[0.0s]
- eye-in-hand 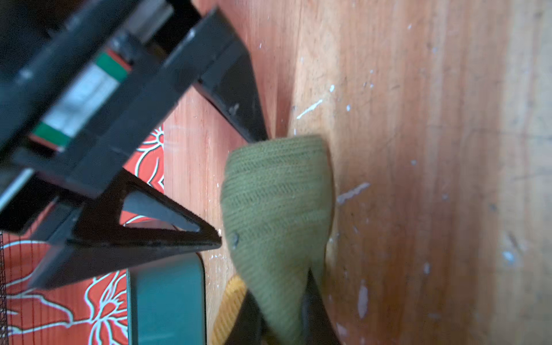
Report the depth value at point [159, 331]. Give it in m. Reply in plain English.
Along the camera's viewing axis, point [159, 331] is 0.228 meters out.
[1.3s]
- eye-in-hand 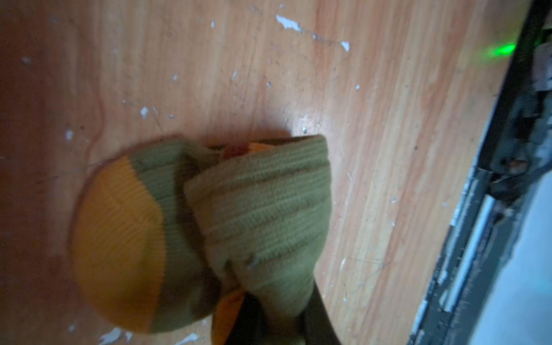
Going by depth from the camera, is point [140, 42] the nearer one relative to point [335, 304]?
yes
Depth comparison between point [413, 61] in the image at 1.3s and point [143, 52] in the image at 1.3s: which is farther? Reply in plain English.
Of point [413, 61] in the image at 1.3s and point [143, 52] in the image at 1.3s, the more remote from the camera is point [413, 61] in the image at 1.3s.
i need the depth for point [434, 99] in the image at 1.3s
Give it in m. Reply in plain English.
Point [434, 99] in the image at 1.3s sits 0.132 meters from the camera.
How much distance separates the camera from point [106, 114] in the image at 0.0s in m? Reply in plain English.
Point [106, 114] in the image at 0.0s sits 0.056 meters from the camera.
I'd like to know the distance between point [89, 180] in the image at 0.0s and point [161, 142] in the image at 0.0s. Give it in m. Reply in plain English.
The distance from point [89, 180] in the image at 0.0s to point [161, 142] in the image at 0.0s is 0.571 meters.
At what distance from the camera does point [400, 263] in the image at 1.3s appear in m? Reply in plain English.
The depth at point [400, 263] in the image at 1.3s is 0.159 meters.
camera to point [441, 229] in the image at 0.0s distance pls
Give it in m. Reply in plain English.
The z-distance from the camera to point [441, 229] in the image at 0.0s is 0.067 meters.
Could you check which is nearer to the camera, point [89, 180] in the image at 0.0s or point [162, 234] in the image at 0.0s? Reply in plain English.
Of point [89, 180] in the image at 0.0s and point [162, 234] in the image at 0.0s, the one in front from the camera's view is point [89, 180] in the image at 0.0s.
